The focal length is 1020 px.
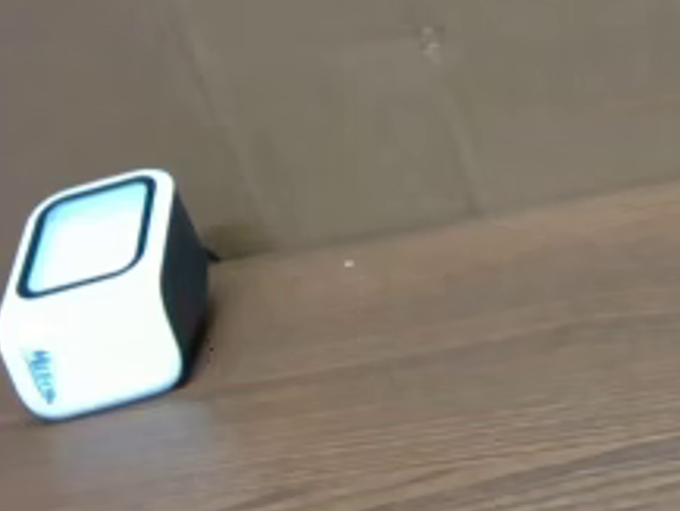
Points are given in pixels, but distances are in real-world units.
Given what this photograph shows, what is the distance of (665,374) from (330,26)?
0.313 m

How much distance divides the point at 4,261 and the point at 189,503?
0.373m

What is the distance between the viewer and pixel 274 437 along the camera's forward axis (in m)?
0.506

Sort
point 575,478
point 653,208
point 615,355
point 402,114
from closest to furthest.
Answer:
1. point 575,478
2. point 615,355
3. point 653,208
4. point 402,114

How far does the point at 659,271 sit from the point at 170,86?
341mm

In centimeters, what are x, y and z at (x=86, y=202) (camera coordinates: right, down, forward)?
(-14.0, -3.1, 63.8)

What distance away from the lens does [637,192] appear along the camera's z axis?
60.8 centimetres

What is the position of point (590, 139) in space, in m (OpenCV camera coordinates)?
(0.155, -0.072, 0.612)

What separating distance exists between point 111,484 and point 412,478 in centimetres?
16.0

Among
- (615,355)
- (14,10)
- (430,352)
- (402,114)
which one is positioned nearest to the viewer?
(615,355)

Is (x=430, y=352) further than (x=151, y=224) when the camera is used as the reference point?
No

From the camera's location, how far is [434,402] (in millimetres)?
479

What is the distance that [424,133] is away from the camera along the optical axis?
0.646 m

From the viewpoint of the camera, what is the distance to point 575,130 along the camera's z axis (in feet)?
2.009

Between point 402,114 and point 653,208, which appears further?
point 402,114

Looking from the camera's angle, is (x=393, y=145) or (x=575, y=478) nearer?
(x=575, y=478)

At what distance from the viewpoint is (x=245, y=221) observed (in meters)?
0.717

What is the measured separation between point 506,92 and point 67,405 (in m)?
0.301

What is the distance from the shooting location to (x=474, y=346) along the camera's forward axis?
1.685 feet

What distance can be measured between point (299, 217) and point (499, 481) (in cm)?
32.6

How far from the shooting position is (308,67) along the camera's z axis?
0.650 meters

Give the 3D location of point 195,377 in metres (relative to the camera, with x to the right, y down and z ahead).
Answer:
(-0.074, 0.066, 0.591)

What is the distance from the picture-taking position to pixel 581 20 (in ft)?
1.905
